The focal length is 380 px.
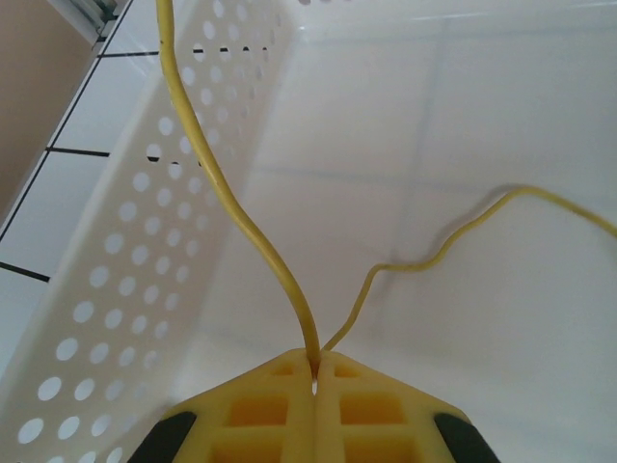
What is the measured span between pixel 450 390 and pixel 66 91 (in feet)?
1.475

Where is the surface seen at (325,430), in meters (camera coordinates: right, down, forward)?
(0.003, 0.031, 0.060)

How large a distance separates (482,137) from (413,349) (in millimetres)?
112

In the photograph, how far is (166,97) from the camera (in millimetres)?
177

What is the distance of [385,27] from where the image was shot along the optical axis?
243mm

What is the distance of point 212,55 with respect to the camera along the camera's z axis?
20.2 cm

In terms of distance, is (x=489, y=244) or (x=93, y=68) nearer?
(x=489, y=244)

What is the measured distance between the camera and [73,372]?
15.2 cm

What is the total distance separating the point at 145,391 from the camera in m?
0.188

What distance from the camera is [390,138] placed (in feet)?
0.693

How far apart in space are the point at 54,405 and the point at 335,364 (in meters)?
0.127

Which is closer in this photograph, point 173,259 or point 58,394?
point 58,394

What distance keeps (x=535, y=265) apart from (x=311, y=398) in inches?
5.37

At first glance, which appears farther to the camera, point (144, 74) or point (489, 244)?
point (144, 74)

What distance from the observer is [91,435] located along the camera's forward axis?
163mm

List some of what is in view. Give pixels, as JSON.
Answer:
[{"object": "yellow cable", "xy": [208, 174]}]

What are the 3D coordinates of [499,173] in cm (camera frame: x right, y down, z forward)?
(9.4, -2.9, 18.4)

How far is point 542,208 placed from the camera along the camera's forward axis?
17.1 cm
